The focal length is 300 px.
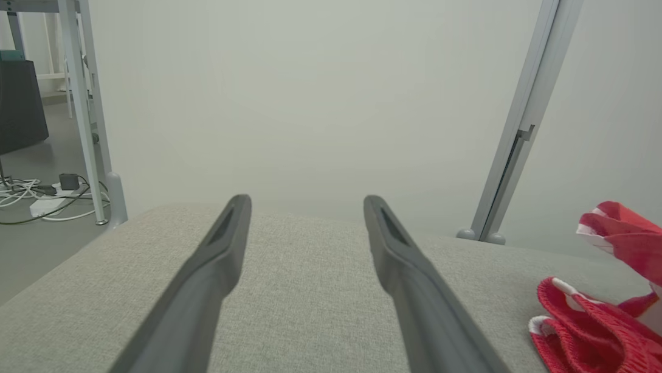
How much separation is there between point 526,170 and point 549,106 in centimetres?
14.3

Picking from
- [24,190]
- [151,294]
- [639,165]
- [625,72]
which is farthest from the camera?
[24,190]

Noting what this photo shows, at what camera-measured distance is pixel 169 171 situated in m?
0.82

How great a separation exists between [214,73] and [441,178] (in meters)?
0.59

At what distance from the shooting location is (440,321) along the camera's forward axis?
64 mm

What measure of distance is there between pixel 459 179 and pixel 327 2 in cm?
48.8

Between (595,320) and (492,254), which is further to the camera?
(492,254)

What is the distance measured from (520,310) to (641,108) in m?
0.60

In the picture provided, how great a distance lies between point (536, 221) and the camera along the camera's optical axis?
0.74 meters

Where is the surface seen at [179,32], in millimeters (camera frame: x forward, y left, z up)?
(668, 351, 356)

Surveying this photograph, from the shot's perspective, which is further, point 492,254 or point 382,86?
point 382,86

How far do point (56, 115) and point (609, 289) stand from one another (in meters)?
3.16

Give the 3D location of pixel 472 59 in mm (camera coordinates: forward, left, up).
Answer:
(619, -287, 258)

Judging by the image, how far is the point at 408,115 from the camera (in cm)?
67.9

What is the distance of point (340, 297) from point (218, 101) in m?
0.60

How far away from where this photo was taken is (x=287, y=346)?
9.78 inches

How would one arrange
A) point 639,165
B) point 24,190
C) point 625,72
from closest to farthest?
point 625,72, point 639,165, point 24,190

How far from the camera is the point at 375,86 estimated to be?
0.66 meters

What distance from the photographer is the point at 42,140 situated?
1659 mm

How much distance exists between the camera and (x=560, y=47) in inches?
23.27

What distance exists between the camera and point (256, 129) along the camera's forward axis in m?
0.74

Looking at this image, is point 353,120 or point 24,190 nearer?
point 353,120

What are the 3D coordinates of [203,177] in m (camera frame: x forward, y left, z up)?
(0.813, 0.353, 0.023)
